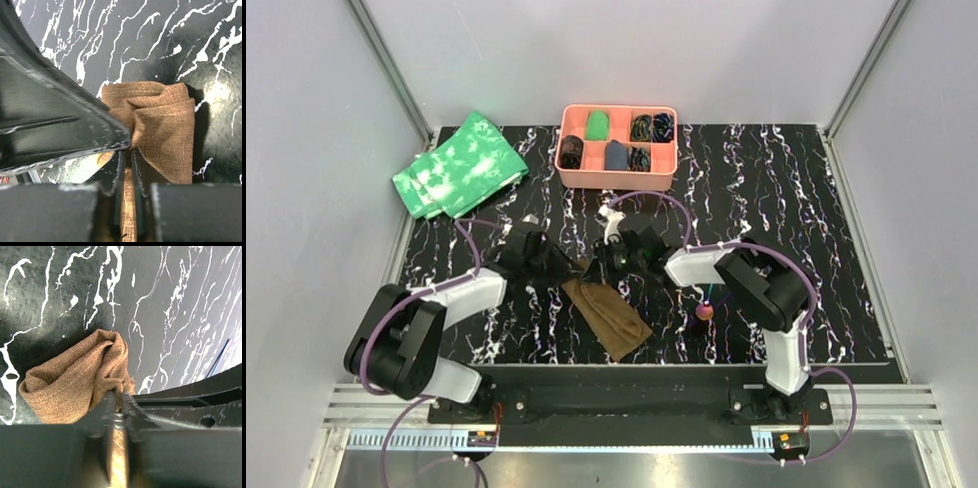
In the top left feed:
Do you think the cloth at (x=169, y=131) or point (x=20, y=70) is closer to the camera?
Point (x=20, y=70) is closer to the camera.

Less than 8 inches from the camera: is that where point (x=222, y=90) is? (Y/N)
Y

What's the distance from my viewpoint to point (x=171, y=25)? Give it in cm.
Maybe 15.2 centimetres.

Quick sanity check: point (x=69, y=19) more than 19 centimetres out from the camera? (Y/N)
Y

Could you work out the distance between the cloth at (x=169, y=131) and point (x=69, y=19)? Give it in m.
Approximately 0.198 metres.

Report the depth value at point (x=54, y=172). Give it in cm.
Close to 27.7 centimetres.

